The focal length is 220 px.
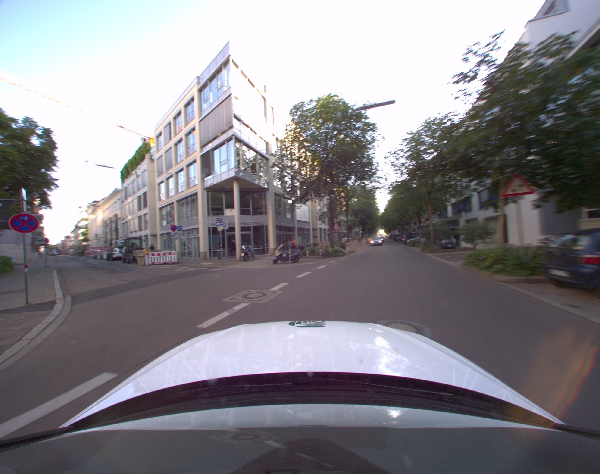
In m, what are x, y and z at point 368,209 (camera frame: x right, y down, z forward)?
(12.30, -4.98, 43.18)

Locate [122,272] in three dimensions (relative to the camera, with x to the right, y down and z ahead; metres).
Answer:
(-11.36, 2.28, 14.06)

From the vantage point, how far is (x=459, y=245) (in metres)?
18.4

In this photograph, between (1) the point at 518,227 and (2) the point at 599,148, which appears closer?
(2) the point at 599,148

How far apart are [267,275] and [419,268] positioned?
6637mm

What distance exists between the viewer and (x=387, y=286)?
21.1 feet

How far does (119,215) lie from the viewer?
45.8 metres

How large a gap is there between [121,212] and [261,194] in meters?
36.6

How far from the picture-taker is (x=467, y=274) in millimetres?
8121

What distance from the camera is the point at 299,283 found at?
7.65 m

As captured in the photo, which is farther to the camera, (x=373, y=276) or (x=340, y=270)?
(x=340, y=270)

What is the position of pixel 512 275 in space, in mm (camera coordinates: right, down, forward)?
(6226, 1172, 6718)

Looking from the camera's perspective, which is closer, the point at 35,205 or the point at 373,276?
the point at 373,276

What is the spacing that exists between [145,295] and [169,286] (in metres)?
1.33

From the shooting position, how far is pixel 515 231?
17.7m

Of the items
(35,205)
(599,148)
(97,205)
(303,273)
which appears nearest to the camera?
(599,148)

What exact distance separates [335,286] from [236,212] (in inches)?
539

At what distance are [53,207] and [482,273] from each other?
29.3 m

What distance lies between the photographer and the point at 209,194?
22.4m

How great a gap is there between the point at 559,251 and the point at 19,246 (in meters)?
50.1

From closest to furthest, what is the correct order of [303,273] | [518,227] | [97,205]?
[303,273] < [518,227] < [97,205]

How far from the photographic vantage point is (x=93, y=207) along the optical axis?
75839mm

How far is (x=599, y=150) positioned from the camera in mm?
6698
